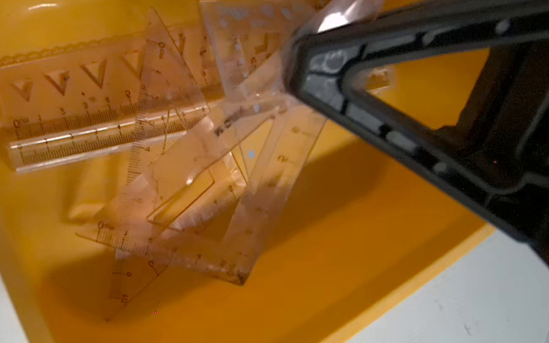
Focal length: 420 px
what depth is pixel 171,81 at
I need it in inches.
Roughly 7.5 inches.
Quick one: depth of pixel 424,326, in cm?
The camera is 29.3 centimetres from pixel 424,326.
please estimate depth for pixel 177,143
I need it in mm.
It's about 188 millimetres away.
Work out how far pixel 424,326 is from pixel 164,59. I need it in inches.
That's roughly 8.7 inches.
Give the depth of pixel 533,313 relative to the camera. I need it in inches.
14.4 inches, roughly.
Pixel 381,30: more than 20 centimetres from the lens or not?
No
